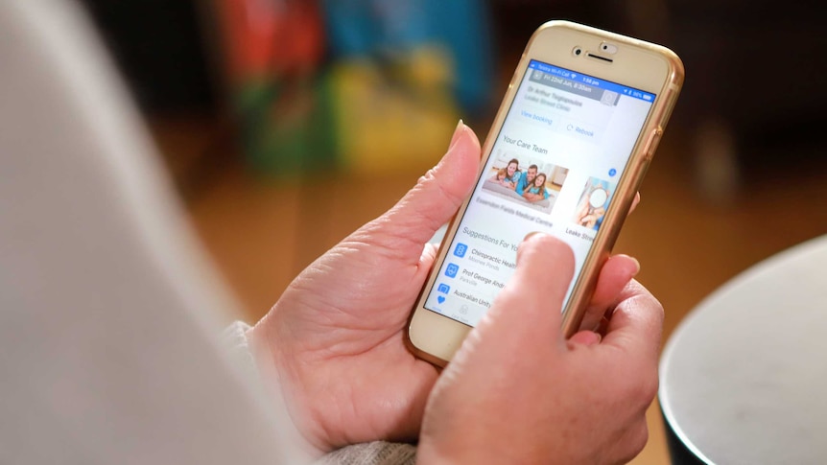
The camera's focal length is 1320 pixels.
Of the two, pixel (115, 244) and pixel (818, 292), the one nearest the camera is pixel (115, 244).
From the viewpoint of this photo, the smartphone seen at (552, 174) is 50.2 cm away.
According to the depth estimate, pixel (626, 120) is 49.3 cm from the camera.
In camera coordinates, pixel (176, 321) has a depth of 29.8 cm.
